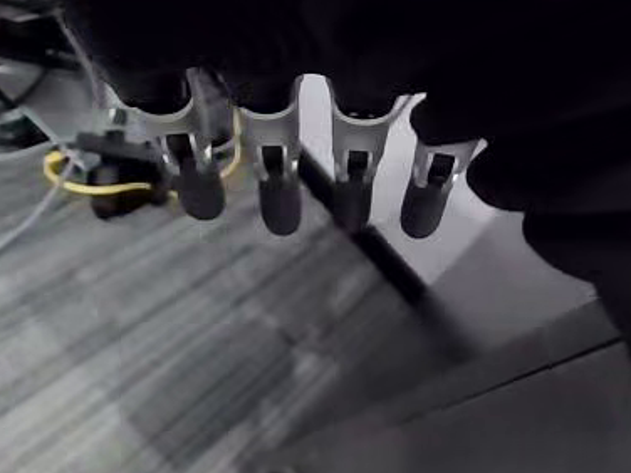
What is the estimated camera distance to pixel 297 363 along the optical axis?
0.75 m

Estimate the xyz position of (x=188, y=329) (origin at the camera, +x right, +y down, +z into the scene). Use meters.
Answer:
(-0.177, 0.131, 0.711)

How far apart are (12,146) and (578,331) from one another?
0.76 meters

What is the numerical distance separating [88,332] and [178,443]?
18.2cm

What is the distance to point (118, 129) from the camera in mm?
774

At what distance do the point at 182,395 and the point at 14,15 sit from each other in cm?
63.8

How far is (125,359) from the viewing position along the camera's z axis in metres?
0.66

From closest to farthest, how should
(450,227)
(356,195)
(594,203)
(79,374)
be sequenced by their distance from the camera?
(594,203) < (356,195) < (79,374) < (450,227)

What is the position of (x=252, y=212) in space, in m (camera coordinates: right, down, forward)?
(-0.103, -0.037, 0.865)

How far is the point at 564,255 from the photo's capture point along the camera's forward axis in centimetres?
7.0

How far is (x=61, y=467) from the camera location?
56.3 cm

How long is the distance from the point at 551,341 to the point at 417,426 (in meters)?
0.10

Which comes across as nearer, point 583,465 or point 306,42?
point 306,42

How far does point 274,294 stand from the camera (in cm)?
79.8

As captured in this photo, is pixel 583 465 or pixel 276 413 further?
pixel 276 413

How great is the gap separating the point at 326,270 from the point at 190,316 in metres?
0.25

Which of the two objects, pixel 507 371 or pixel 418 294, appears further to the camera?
pixel 418 294

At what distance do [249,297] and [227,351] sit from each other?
9.6 centimetres

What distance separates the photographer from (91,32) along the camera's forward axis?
3.36 inches

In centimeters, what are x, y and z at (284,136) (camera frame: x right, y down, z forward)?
(-0.8, -2.7, 14.9)

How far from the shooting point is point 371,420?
30.4 centimetres

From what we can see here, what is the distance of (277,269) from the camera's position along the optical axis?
0.83 m

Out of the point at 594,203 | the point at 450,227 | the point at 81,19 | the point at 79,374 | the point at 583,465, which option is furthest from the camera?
the point at 450,227
